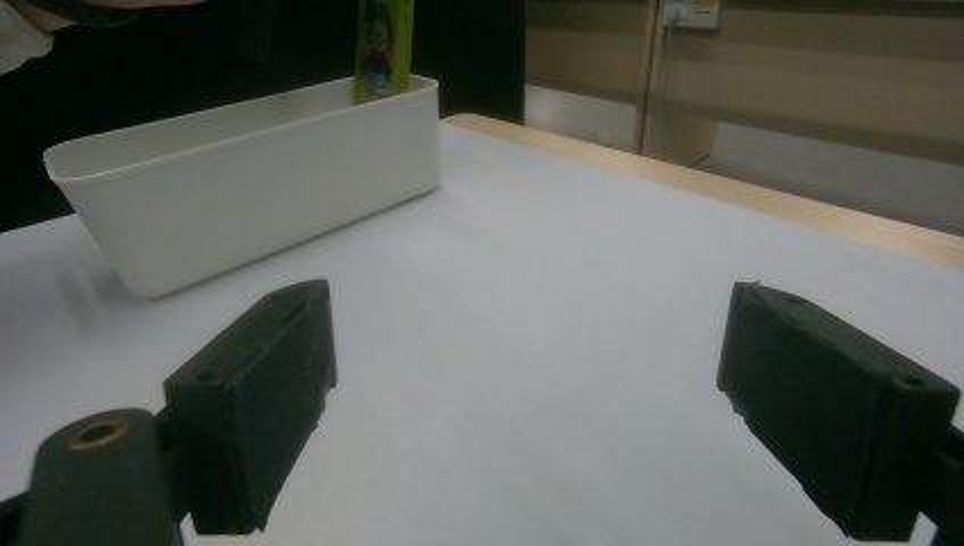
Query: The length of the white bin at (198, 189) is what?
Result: The estimated length of the white bin at (198, 189) is 258 mm.
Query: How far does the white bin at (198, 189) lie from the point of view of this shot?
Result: The depth of the white bin at (198, 189) is 324 mm.
